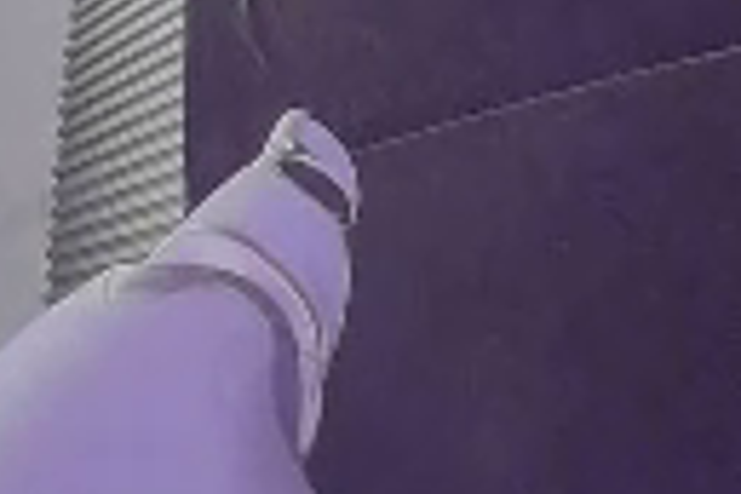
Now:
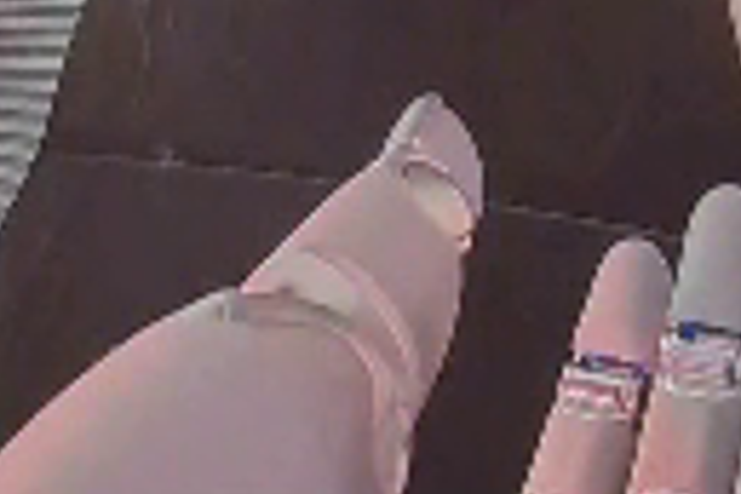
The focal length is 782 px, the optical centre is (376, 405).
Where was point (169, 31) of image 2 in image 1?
[283, 29]
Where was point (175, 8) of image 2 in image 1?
[281, 4]
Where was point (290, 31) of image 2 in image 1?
out of view
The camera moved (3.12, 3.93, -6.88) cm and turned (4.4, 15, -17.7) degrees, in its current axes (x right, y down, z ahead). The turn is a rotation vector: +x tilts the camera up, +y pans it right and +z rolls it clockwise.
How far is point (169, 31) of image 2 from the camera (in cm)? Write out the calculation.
Same point in image 1: (283, 29)
Lens distortion: too large to triangulate
Estimated depth ≈ 106.4 cm
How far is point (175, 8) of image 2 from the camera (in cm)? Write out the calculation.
Same point in image 1: (281, 4)
Lens distortion: too large to triangulate
Estimated depth ≈ 107.1 cm
